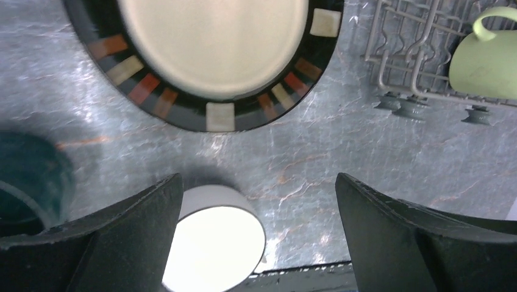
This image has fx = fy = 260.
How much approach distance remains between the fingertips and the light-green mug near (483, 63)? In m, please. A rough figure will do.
Roughly 0.20 m ahead of the tips.
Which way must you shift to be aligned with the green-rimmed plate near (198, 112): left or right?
Left, I think.
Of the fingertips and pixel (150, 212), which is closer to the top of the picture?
The fingertips are closer to the top edge than pixel (150, 212).
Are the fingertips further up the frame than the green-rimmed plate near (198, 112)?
No.
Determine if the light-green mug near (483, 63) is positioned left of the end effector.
no
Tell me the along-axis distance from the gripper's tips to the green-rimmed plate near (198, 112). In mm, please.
It's 90 mm.
